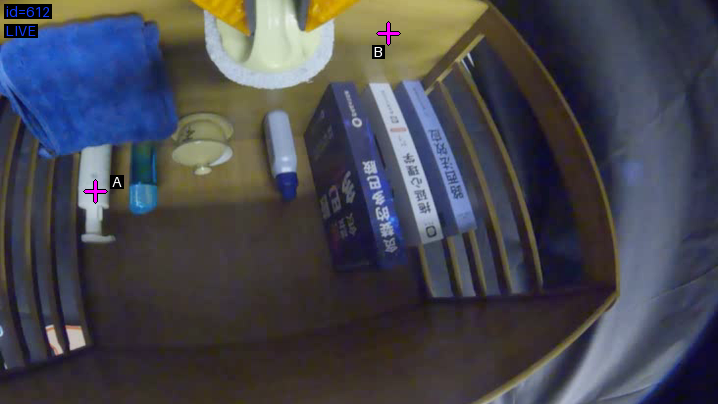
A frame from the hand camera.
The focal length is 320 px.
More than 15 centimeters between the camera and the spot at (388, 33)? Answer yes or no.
Yes

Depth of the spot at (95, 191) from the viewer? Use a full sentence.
The estimated depth of the spot at (95, 191) from the camera is 31.1 centimeters.

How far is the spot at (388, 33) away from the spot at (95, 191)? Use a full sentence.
The estimated distance from the spot at (95, 191) to the spot at (388, 33) is 43.1 centimeters.

